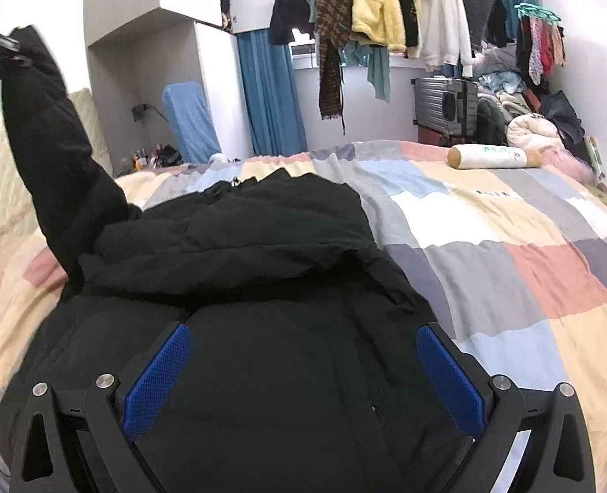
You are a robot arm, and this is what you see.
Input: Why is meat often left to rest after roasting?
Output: Resting allows the juices to redistribute, so that the meat remains moist when it is carved.
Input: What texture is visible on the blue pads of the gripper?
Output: A fine dotted or mesh-like texture
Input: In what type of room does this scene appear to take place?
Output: A bedroom
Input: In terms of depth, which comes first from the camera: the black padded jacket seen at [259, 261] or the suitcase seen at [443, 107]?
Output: The black padded jacket.
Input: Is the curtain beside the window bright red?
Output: No, the curtain is blue.
